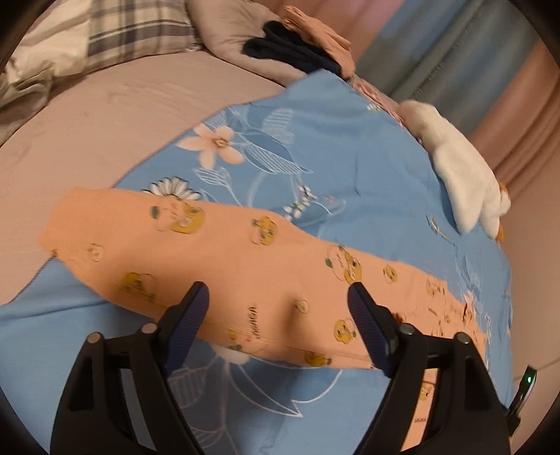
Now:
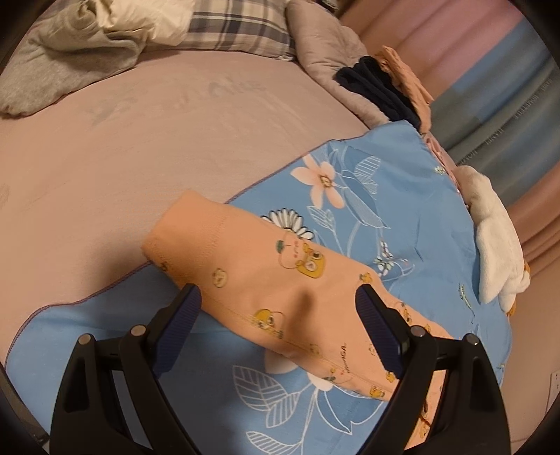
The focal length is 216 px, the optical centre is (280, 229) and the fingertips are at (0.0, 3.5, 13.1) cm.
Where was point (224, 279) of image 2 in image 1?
[101, 254]
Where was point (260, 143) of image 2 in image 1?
[149, 129]
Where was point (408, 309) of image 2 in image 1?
[351, 252]
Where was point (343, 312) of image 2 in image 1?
[239, 267]
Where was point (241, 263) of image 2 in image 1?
[118, 236]
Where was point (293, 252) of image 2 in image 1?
[170, 214]
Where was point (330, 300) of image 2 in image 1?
[213, 253]
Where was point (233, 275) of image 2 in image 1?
[110, 249]
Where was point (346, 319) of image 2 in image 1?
[247, 275]
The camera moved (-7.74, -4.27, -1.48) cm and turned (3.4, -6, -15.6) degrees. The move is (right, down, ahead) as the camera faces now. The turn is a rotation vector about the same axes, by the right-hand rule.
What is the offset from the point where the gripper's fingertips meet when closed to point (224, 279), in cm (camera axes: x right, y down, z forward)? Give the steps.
Match in image 1: (101, 254)
Lens distortion: too large to triangulate
Depth ≈ 13.6 cm
Right of the camera ≈ -3.7 cm
Down from the camera ≈ 3.3 cm
Offset = (right, down, depth) − fingertips = (-3.7, 3.3, 13.6) − (0.0, 3.5, 13.1) = (-3.7, -0.2, 0.5) cm
Is that point where the fingertips would close? maybe
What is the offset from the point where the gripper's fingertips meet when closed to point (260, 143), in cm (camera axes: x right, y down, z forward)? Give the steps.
Match in image 1: (149, 129)
Lens distortion: too large to triangulate
Depth ≈ 24.4 cm
Right of the camera ≈ -2.4 cm
Down from the camera ≈ -10.3 cm
Offset = (right, down, depth) − fingertips = (-2.4, -10.3, 24.4) − (0.0, 3.5, 13.1) = (-2.4, -13.8, 11.3) cm
Is that point where the fingertips would close? no
